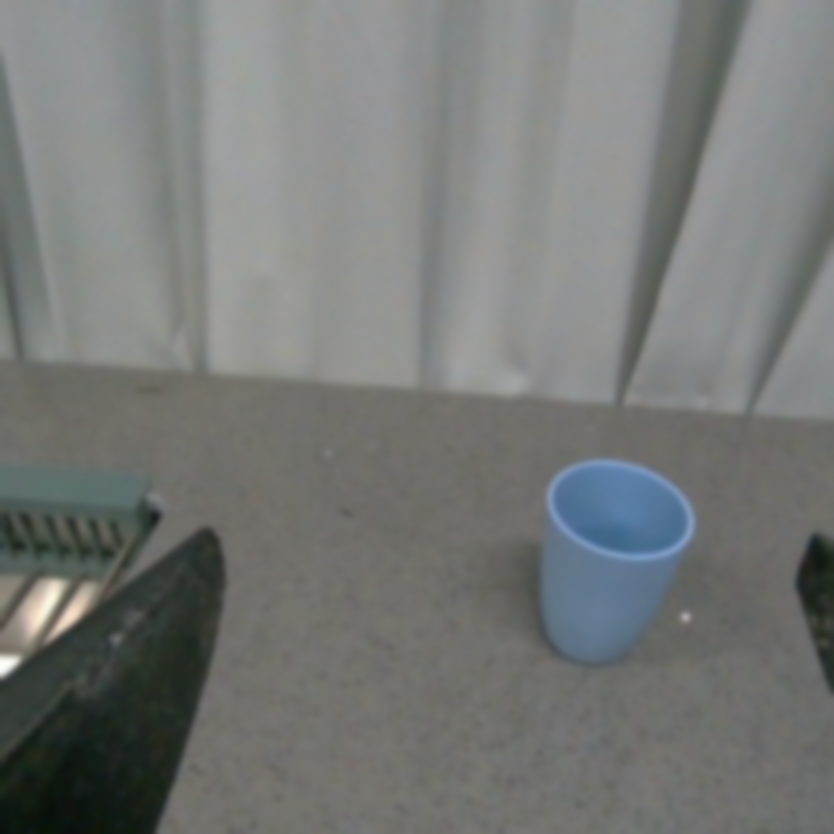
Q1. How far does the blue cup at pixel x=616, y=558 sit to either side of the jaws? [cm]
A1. Right 7.7 cm.

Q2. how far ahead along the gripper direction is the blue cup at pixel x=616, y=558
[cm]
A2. ~18.4 cm.

